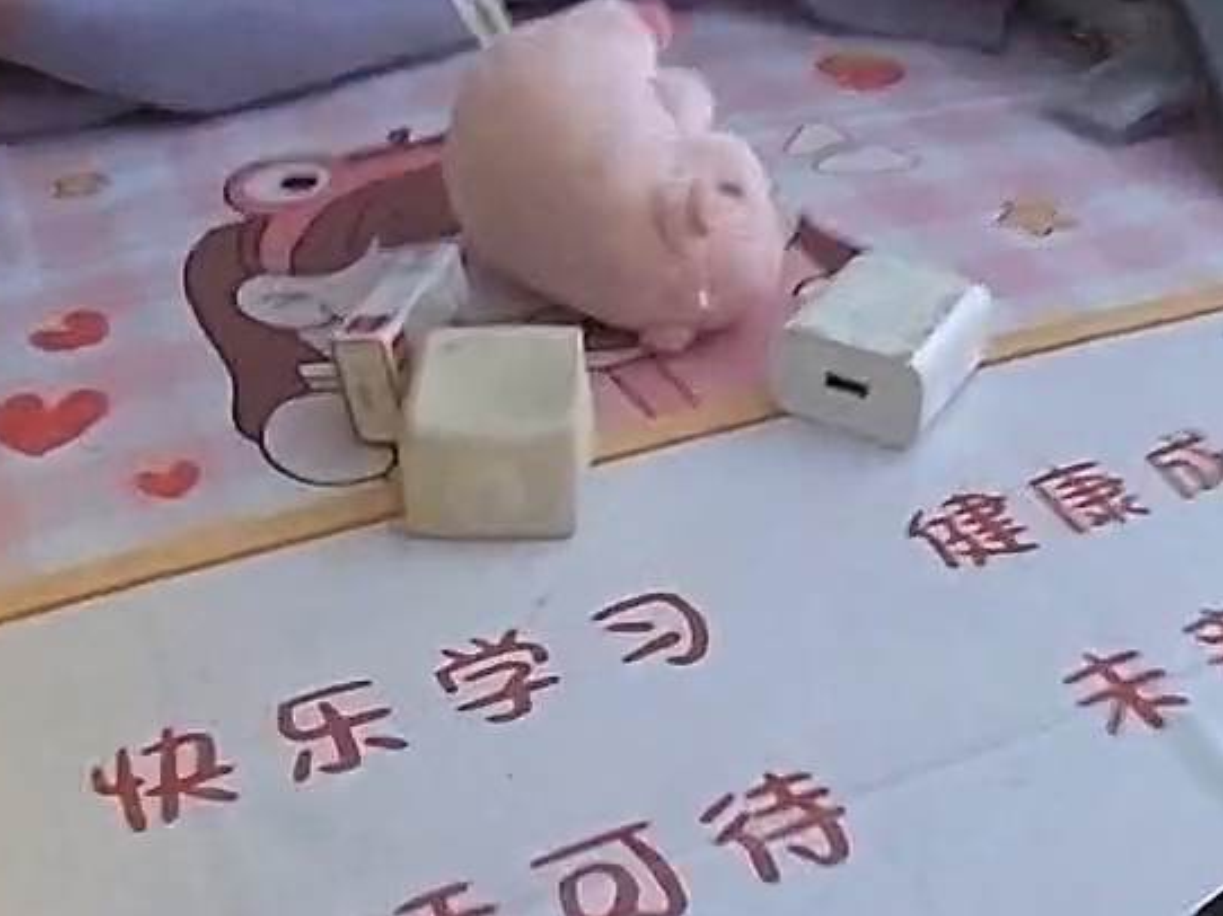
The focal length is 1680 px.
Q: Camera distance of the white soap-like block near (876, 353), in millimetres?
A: That's 419 mm.
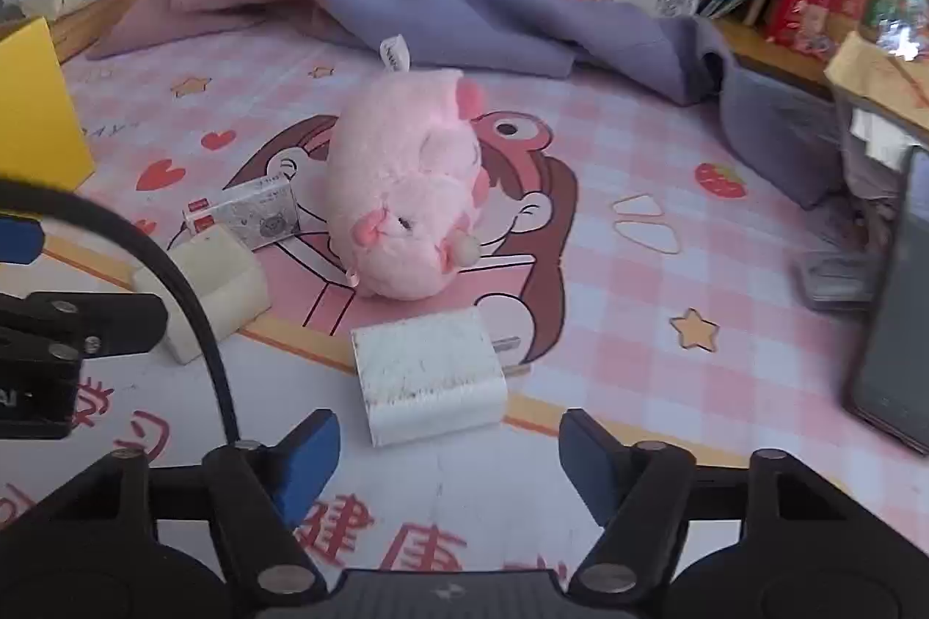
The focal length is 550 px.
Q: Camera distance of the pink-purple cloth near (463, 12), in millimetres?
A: That's 375 mm.
